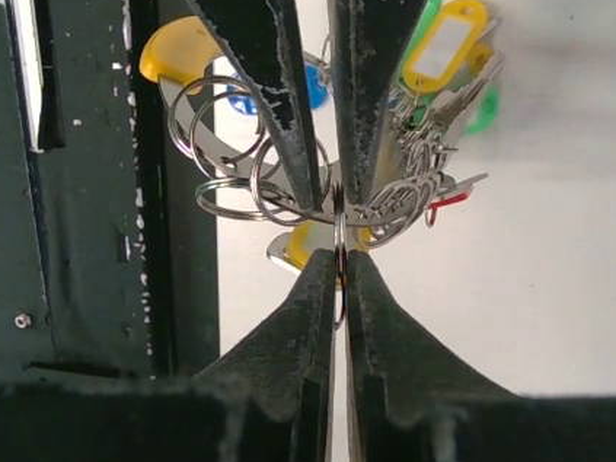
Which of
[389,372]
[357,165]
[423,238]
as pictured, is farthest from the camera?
[423,238]

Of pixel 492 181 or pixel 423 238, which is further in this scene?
pixel 423 238

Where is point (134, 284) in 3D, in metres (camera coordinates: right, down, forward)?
(-0.096, 0.029, 0.358)

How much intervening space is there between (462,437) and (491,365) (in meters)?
0.324

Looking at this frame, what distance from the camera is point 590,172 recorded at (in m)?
0.282

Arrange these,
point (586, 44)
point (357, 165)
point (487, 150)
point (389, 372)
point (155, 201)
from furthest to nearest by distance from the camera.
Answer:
point (155, 201), point (487, 150), point (586, 44), point (357, 165), point (389, 372)

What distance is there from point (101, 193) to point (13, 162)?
0.160 ft

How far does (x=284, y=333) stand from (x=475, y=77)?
204mm

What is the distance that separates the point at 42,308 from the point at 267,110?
0.310 meters

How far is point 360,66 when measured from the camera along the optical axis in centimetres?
10.1

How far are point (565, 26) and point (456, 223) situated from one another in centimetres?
10.4

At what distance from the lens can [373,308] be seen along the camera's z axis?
105 mm

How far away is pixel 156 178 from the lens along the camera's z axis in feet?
1.110

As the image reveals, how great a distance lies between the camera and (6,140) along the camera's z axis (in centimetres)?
33.4

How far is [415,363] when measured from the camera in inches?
3.24

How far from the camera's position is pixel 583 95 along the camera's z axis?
0.880 feet

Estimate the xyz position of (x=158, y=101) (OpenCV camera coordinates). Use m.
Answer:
(-0.076, -0.067, 0.323)

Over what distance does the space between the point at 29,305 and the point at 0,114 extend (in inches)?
4.50

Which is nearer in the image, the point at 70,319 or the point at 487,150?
the point at 487,150

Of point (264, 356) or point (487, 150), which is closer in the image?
point (264, 356)

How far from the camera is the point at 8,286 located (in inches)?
14.78

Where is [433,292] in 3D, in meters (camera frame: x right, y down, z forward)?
(0.066, 0.032, 0.326)

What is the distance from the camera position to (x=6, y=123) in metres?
0.330
